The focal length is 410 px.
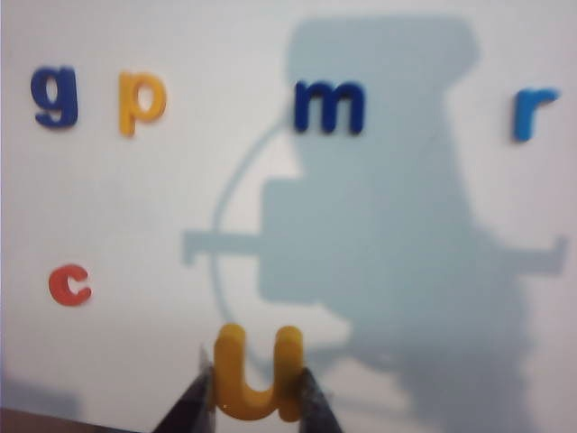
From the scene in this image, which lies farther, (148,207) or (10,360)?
(10,360)

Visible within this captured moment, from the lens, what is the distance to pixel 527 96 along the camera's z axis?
0.18 metres

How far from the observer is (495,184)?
193 millimetres

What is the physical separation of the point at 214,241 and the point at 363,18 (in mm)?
132

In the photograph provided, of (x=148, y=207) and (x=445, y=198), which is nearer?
(x=445, y=198)

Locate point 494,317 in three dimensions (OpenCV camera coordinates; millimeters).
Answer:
(99, 50, 203)

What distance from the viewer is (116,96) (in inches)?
8.43

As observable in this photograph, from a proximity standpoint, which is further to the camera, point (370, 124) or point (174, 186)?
point (174, 186)

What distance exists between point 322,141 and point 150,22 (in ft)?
0.34

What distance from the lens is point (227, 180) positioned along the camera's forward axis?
0.21 metres

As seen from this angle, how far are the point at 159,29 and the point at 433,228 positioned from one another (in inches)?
6.60

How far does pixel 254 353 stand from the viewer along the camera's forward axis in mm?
227

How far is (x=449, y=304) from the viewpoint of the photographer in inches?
8.11

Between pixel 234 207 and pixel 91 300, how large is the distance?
0.10 meters

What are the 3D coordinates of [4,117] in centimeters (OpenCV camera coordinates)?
(-15.9, -5.4, 22.6)

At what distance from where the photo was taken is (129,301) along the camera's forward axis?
0.765ft

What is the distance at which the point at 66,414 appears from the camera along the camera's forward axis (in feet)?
0.83
